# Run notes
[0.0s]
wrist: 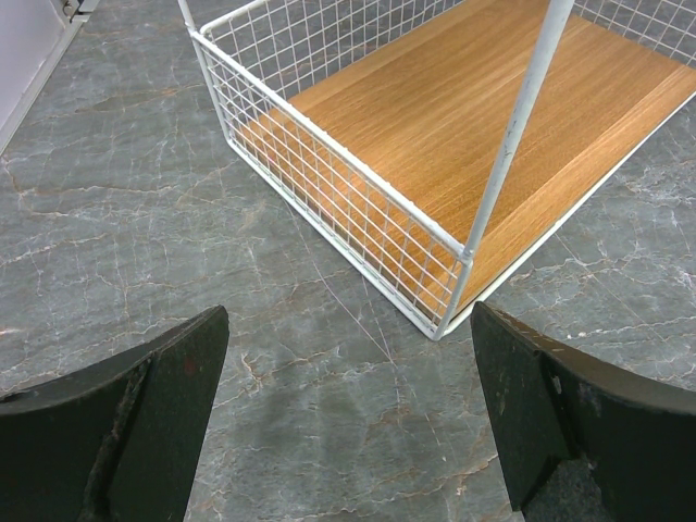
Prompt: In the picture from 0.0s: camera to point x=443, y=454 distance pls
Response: 19.5 centimetres

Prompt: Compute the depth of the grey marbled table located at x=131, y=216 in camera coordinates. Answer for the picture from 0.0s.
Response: 26.8 centimetres

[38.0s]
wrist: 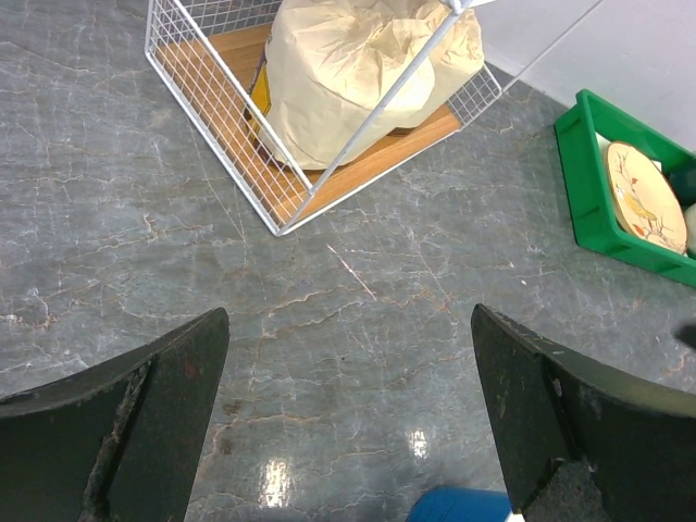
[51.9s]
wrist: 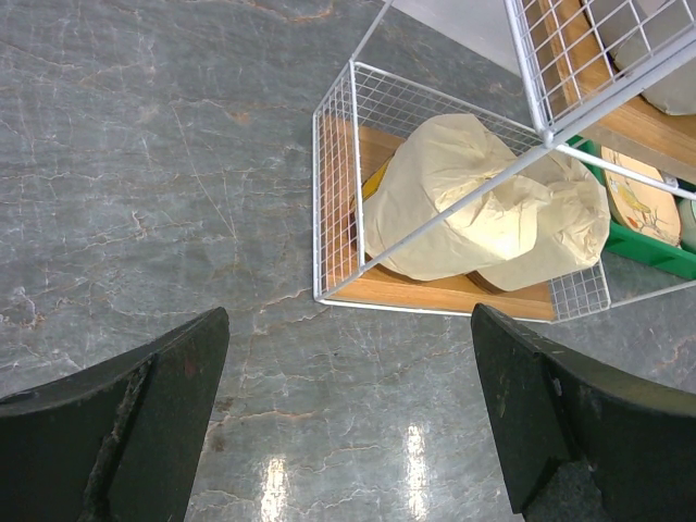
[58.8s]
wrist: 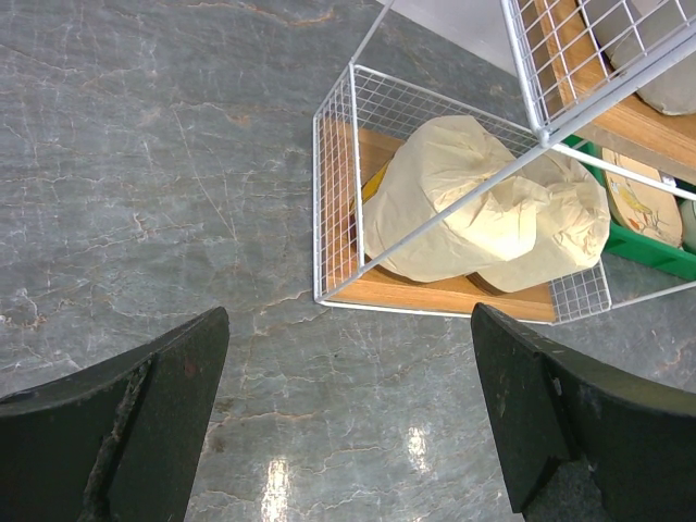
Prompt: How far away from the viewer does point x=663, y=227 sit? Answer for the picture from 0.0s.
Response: 25.7 centimetres

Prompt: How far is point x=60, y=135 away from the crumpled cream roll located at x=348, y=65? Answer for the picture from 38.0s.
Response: 21.8 centimetres

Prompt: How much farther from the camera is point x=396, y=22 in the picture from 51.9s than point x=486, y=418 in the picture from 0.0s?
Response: 35.6 centimetres

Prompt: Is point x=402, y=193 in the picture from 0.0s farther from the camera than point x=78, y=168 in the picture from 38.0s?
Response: no

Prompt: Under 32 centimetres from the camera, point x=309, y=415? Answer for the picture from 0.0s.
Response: yes

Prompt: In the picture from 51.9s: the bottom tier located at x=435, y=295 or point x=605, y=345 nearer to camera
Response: the bottom tier located at x=435, y=295

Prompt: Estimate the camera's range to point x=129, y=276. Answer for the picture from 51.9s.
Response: 30.3 centimetres

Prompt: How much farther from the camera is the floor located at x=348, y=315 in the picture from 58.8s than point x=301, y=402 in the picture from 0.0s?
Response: 17.1 centimetres

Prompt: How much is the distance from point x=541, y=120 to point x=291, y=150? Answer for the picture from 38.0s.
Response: 47.3 centimetres

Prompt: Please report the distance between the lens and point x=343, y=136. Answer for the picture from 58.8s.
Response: 42.0 centimetres

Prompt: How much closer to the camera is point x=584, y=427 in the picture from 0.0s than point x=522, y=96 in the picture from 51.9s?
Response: 58.3 centimetres

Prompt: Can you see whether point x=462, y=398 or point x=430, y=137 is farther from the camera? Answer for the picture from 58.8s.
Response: point x=462, y=398

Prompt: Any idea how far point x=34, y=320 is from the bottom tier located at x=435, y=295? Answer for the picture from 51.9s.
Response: 32.1 centimetres

